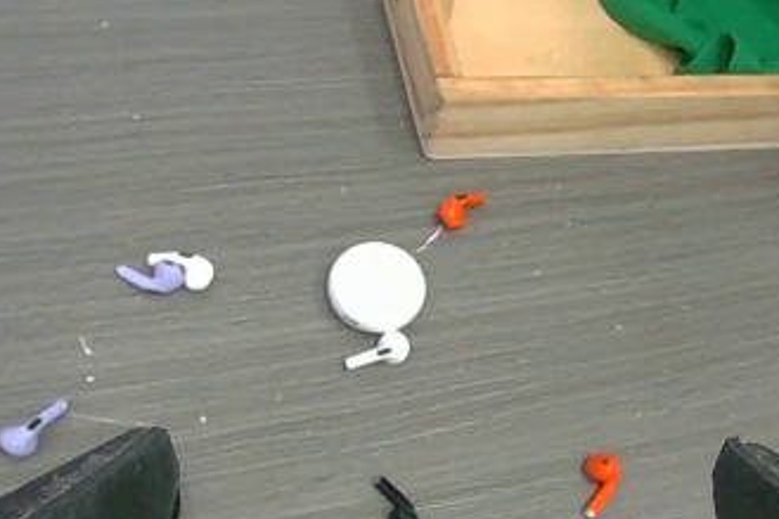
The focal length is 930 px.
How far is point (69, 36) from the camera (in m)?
0.523
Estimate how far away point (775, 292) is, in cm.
54.2
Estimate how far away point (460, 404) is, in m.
0.463
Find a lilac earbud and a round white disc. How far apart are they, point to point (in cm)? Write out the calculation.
Lilac earbud: pixel (20, 437), depth ≈ 40.2 cm
Round white disc: pixel (377, 287), depth ≈ 46.8 cm
Offset across the image ≈ 16.5 cm
Depth offset = 46.8 − 40.2 = 6.6 cm
Total distance = √(offset across the image² + depth offset²) = √(16.5² + 6.6²) = 17.8 cm
